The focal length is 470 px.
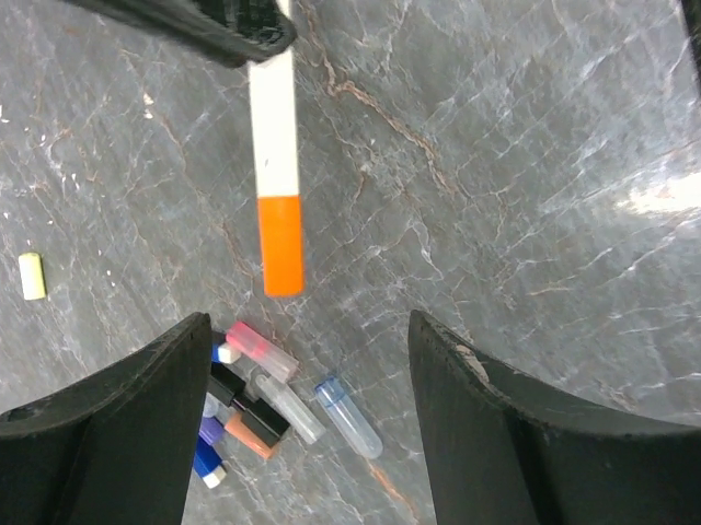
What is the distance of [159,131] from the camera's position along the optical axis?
234mm

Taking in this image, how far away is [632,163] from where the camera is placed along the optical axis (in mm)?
161

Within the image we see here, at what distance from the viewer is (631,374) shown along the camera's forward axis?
179 mm

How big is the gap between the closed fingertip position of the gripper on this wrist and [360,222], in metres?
0.069

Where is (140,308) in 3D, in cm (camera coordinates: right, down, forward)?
(-12.7, 2.8, 27.6)

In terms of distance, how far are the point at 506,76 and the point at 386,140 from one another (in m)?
0.049

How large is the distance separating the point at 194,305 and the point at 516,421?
217 millimetres

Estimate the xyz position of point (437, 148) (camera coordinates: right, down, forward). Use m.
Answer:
(0.033, -0.044, 0.183)

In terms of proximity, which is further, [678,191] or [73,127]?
[73,127]

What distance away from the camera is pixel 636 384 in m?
0.179

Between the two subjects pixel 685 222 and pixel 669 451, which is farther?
pixel 685 222

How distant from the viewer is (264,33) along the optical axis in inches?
4.99

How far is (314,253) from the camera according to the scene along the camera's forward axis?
8.56 inches

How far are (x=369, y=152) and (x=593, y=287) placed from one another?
0.097 meters

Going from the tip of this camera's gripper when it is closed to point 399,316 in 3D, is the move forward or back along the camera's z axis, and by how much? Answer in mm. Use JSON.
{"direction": "forward", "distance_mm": 61}

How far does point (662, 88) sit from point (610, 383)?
0.340ft

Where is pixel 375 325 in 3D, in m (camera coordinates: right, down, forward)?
(0.011, 0.028, 0.215)

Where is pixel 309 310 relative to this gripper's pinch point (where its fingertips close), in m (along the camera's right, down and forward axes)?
(-0.007, 0.004, 0.079)

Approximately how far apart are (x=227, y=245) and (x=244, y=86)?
77mm

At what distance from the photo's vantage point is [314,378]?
23.8 cm

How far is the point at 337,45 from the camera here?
0.187 m

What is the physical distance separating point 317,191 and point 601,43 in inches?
4.52

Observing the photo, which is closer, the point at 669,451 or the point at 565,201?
the point at 669,451

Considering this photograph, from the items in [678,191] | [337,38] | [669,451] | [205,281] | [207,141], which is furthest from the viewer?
[205,281]

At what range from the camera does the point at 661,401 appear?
0.178 metres

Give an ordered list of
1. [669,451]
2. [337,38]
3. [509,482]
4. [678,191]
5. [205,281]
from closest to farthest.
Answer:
[669,451]
[509,482]
[678,191]
[337,38]
[205,281]

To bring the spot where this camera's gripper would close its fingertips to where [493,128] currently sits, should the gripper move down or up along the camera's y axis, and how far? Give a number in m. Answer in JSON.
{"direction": "up", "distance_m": 0.067}
